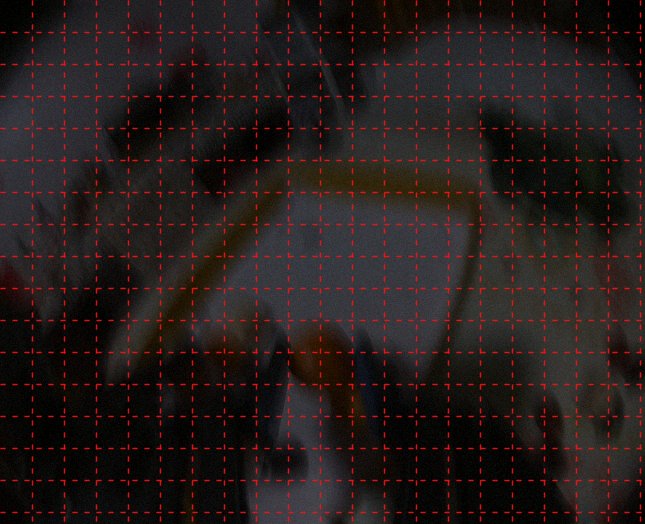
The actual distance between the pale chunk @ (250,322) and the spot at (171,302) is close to 105 mm.
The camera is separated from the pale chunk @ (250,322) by 186 mm.
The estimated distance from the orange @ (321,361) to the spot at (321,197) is 225 mm.
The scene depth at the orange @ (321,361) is 106 mm.
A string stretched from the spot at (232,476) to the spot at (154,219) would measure 932 mm.
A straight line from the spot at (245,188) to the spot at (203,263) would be 225 mm long.
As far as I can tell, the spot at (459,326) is 152 mm from the camera.
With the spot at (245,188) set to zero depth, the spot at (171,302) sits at -193 mm.
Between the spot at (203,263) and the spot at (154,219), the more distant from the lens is the spot at (154,219).
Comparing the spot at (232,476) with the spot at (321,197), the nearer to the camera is the spot at (232,476).
